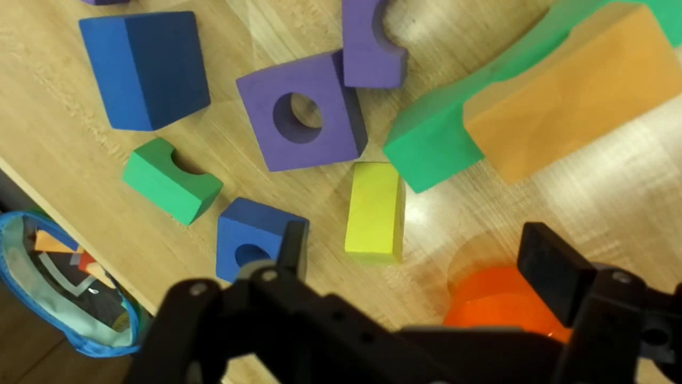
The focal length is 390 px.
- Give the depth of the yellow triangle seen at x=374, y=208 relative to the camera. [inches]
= 12.1
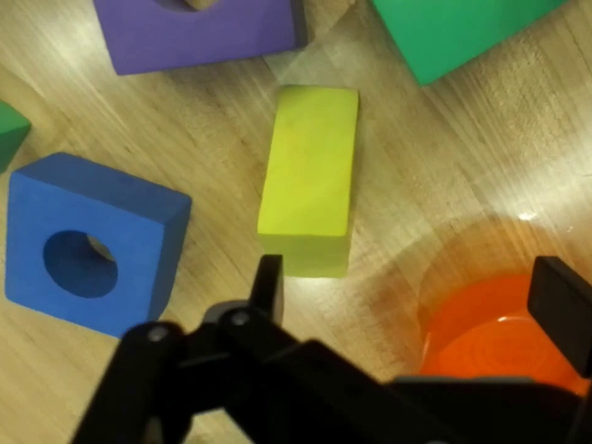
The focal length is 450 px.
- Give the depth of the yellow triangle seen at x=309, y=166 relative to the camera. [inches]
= 7.8
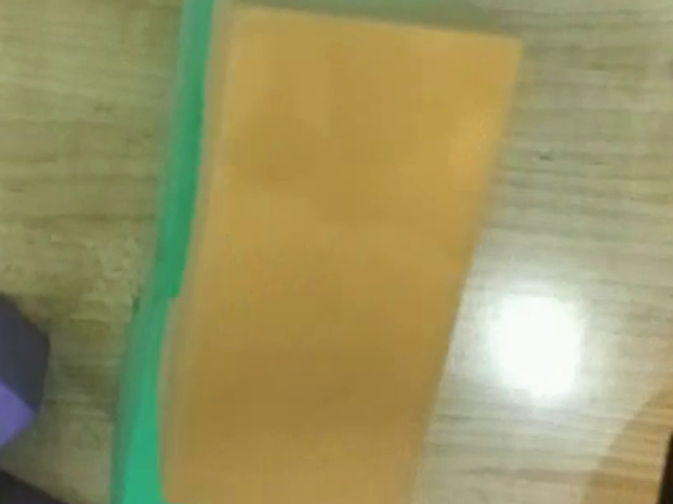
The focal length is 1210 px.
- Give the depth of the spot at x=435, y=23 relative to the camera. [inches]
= 6.2
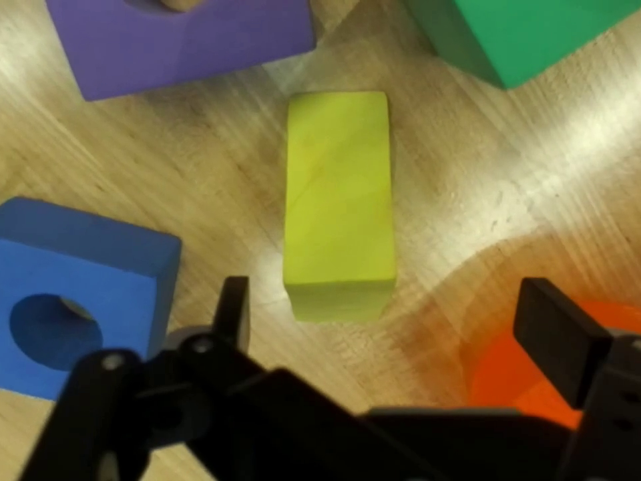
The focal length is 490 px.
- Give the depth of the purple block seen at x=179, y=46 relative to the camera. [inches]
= 5.8
